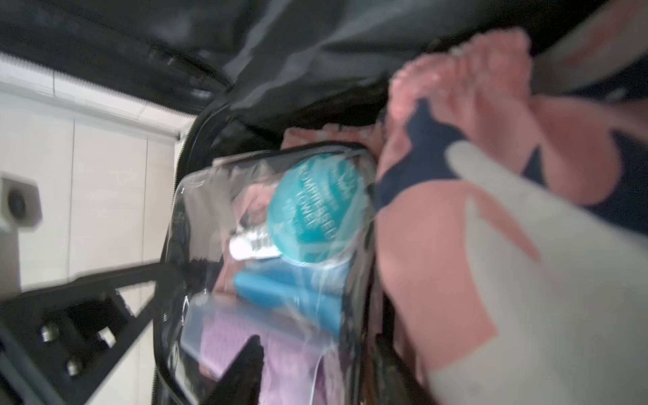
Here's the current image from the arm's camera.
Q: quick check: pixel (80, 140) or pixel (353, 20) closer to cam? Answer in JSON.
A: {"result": "pixel (353, 20)"}
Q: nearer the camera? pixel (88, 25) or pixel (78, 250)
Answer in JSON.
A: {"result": "pixel (88, 25)"}
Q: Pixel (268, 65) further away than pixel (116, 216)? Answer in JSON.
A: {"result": false}
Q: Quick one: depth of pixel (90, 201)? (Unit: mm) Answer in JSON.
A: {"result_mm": 505}
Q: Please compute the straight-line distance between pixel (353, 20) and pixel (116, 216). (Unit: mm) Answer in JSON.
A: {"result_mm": 656}
